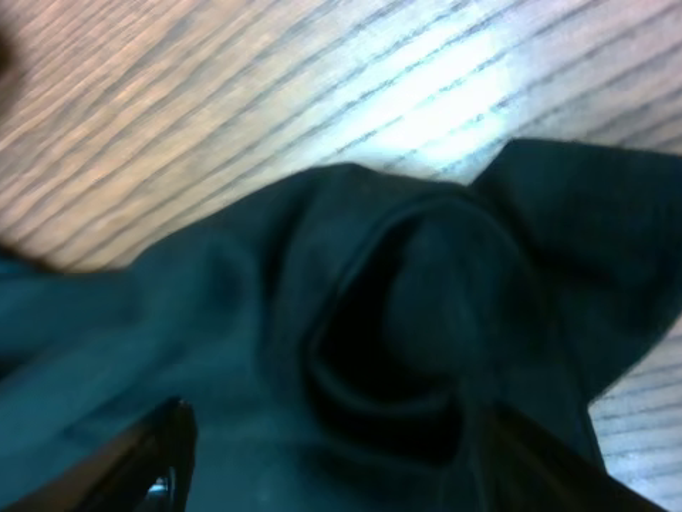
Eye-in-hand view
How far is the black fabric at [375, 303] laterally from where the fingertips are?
About 1.4 cm right.

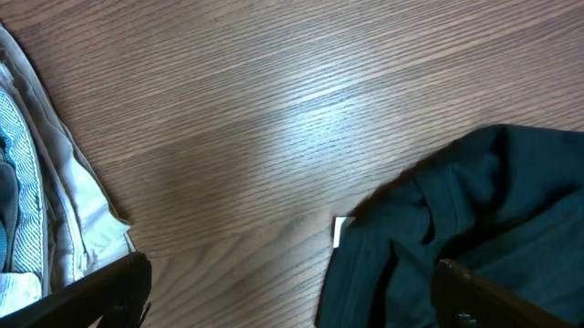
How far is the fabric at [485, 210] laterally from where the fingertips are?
About 15.3 cm right.

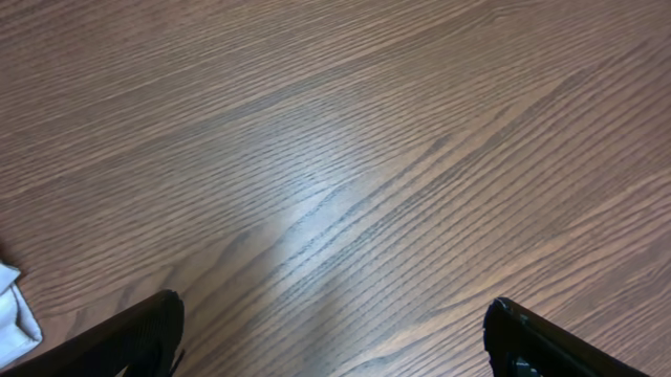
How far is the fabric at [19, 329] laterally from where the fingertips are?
About 19.6 cm left.

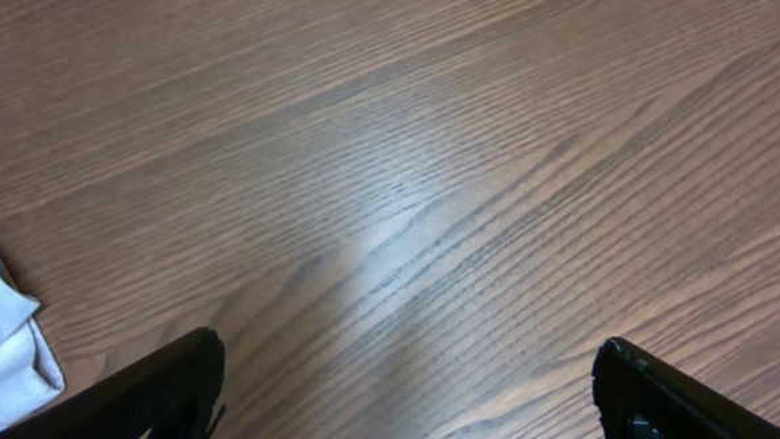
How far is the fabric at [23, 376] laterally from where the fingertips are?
About 19.1 cm left.

